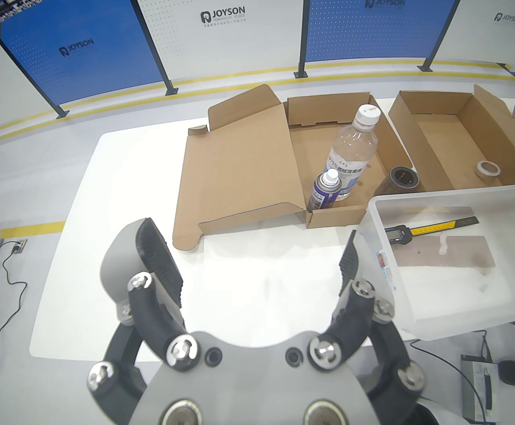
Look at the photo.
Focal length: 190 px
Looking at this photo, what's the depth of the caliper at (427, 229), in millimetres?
350mm

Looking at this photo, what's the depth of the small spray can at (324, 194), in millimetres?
317mm

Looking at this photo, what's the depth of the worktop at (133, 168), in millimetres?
503mm

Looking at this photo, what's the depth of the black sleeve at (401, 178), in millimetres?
346mm

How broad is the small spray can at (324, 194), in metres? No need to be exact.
0.04m

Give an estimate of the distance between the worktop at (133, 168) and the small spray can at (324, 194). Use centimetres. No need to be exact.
49cm

